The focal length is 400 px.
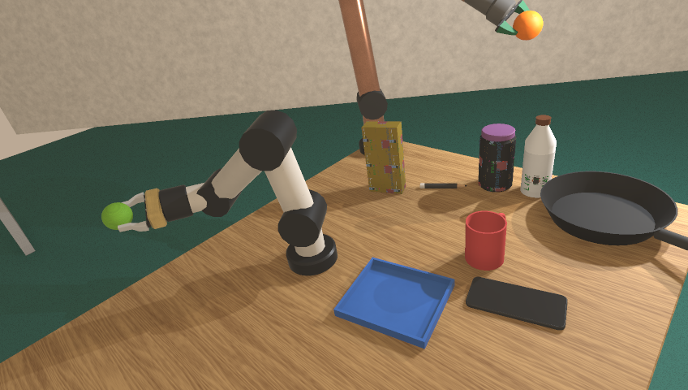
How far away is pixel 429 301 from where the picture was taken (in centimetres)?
72.0

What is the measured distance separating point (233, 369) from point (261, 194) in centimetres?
187.4

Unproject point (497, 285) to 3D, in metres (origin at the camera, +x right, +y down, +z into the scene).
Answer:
(0.276, 0.162, 0.721)

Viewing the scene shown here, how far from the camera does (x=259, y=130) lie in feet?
2.206

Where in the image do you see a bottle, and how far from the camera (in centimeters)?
[538,158], 89.6 centimeters

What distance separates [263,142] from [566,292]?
58.3 cm

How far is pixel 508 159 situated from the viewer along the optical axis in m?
0.939

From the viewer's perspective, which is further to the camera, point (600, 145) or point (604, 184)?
point (600, 145)

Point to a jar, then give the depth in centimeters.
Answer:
(496, 157), 93.6 centimeters

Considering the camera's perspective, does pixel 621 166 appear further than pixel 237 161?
Yes

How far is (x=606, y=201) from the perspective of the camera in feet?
2.925

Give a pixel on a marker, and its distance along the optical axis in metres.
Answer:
[440, 185], 1.032 metres

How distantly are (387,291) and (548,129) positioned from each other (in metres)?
0.503

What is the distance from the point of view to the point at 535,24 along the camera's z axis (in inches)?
42.86

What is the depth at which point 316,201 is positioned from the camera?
31.66 inches

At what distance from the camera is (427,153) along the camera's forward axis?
121.8 cm

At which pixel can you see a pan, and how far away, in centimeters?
(611, 209), 86.5 centimeters

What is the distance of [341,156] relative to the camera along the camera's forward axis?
109.62 inches

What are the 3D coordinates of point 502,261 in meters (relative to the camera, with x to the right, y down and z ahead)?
(0.304, 0.127, 0.771)

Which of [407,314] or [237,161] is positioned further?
[237,161]

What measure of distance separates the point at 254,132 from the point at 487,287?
1.611ft
